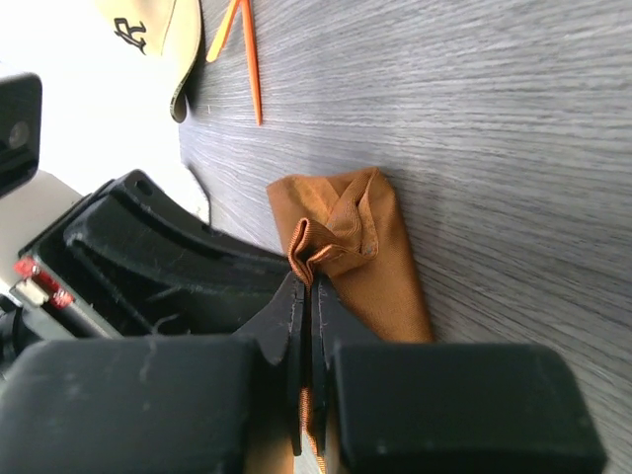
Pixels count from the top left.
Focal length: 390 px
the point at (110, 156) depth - 68.0 centimeters
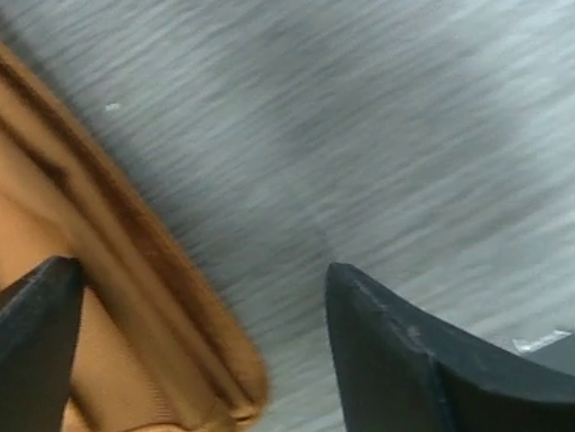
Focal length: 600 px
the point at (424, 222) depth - 15.4 centimeters
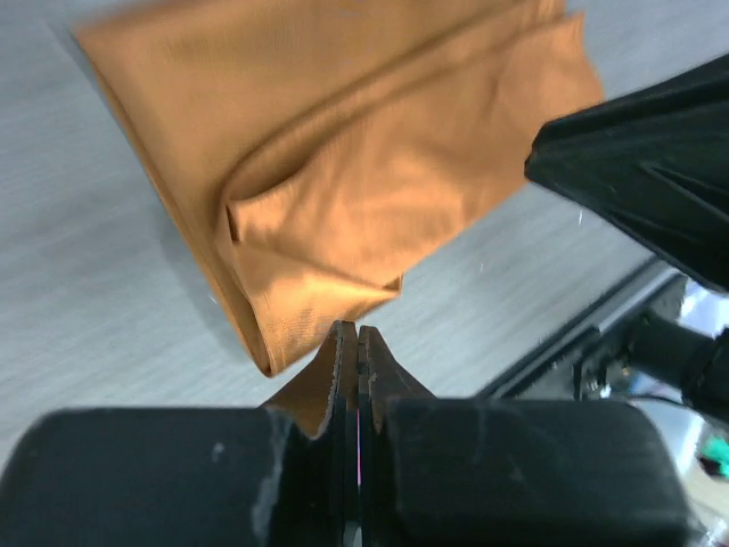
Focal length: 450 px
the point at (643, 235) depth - 15.7 centimeters
